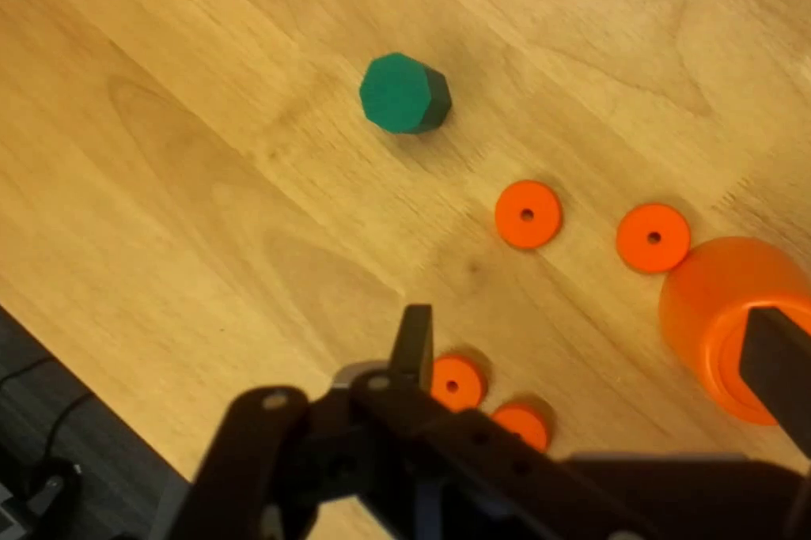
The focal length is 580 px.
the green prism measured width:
4.8 cm
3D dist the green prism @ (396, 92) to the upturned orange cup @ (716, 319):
18.4 cm
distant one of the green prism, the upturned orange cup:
the green prism
